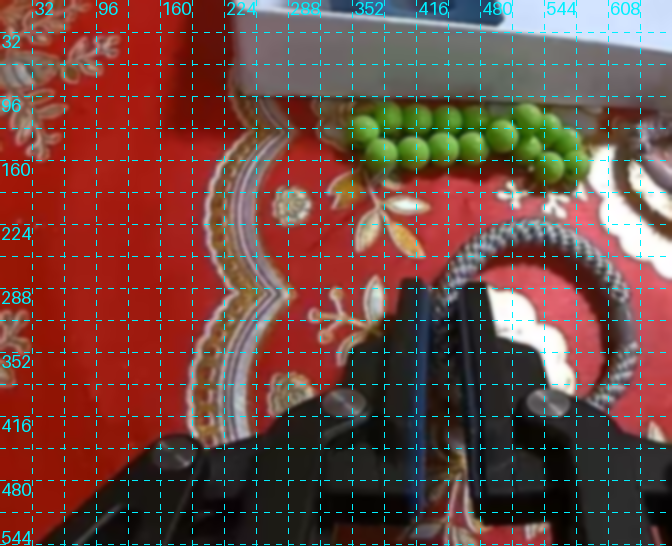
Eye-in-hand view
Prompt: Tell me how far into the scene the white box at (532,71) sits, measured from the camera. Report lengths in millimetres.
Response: around 154 millimeters

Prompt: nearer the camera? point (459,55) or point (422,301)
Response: point (422,301)

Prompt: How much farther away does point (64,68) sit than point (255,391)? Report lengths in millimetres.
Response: around 42 millimeters

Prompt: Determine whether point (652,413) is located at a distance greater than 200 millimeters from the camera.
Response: no

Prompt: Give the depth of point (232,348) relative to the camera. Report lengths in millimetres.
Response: around 128 millimeters

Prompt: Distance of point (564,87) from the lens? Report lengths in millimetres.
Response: around 160 millimeters

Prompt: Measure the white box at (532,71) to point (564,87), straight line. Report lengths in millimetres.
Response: around 15 millimeters

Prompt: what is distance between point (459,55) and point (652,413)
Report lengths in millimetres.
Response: around 115 millimeters

